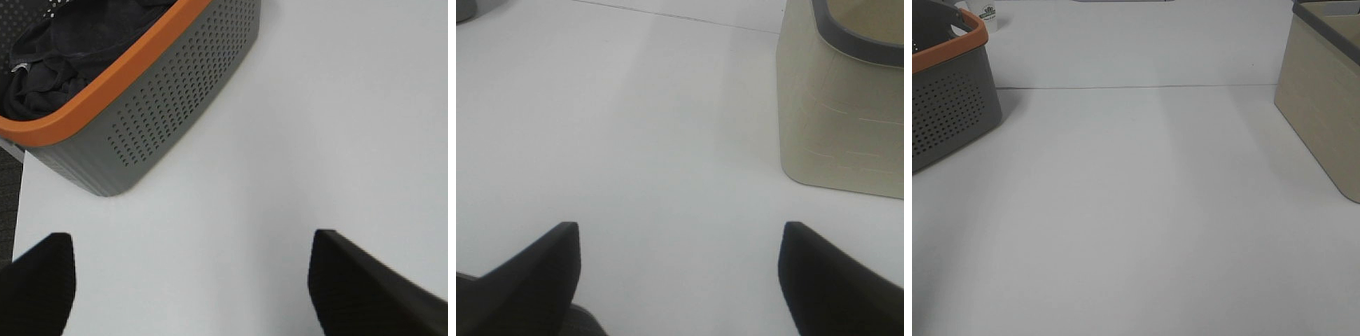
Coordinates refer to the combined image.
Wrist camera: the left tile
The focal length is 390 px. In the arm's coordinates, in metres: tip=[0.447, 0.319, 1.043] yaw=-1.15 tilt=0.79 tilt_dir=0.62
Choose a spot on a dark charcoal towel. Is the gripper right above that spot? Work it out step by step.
Dark charcoal towel: pixel (81, 41)
Going straight down, the gripper lands at: (242, 308)
Error right in the picture ≈ -0.180 m
Error up in the picture ≈ 0.304 m
Picture right, in the arm's axes = (cos(yaw), sin(yaw)) = (cos(-1.15), sin(-1.15)) = (0.408, -0.913)
Picture up, in the arm's axes = (-sin(yaw), cos(yaw)) = (0.913, 0.408)
Move = error right × picture right + error up × picture up = -0.180 × (0.408, -0.913) + 0.304 × (0.913, 0.408) = (0.204, 0.288) m
Goal = tip + move = (0.447, 0.319) + (0.204, 0.288) = (0.651, 0.607) m
Distance to move = √(0.204² + 0.288²) = 0.353 m
Lined up (within 0.02 m)? 0.353 ≥ 0.02, so no
